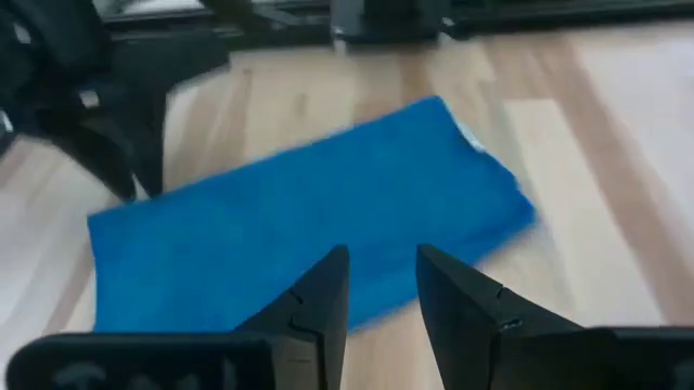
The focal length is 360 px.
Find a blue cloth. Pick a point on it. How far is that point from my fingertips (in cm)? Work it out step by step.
Where the fingertips would meet: pixel (382, 258), depth ≈ 10.9 cm
Blue cloth: pixel (388, 187), depth ≈ 26.5 cm
Ahead = object depth − fingertip depth = 26.5 − 10.9 = 15.6 cm
Right of the fingertips ≈ 2.0 cm
Down from the fingertips ≈ -2.6 cm
Total distance = √(ahead² + right² + down²) = √(15.6² + 2.0² + (-2.6)²) = 15.9 cm
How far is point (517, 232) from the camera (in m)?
0.236
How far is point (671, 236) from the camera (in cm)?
22.5
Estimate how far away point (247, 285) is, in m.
0.225
